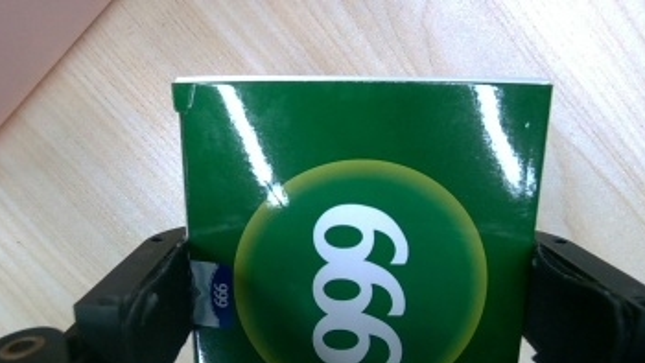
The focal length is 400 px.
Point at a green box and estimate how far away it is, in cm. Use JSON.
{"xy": [362, 179], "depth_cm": 7.8}
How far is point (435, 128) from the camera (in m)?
0.076
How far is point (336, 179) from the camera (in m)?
0.079
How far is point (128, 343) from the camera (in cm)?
6.4
